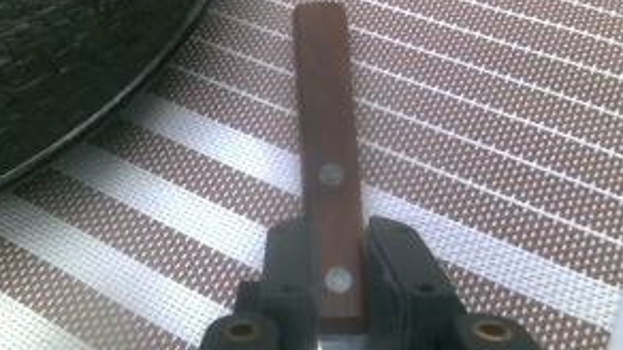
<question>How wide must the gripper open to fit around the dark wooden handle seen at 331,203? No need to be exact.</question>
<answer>Somewhere near 0.01 m.</answer>
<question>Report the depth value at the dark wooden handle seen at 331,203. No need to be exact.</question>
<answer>About 0.09 m from the camera.</answer>
